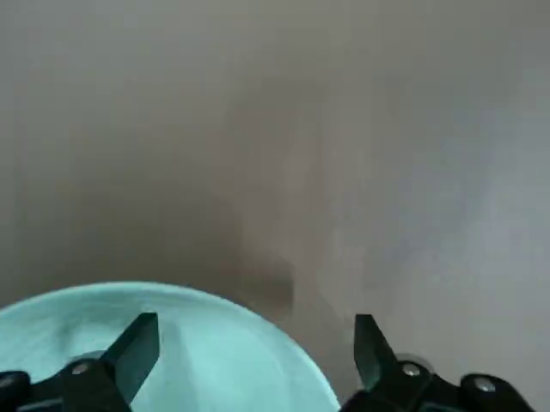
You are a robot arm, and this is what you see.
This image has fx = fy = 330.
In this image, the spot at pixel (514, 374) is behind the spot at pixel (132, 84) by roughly 5.6 cm.
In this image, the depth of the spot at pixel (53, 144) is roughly 13.5 cm.
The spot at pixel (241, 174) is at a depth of 15.0 cm.
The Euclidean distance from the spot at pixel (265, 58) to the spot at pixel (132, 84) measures 5.7 cm.
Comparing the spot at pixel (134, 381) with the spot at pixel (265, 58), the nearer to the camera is the spot at pixel (134, 381).
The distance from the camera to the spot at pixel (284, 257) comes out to 16.0 cm.
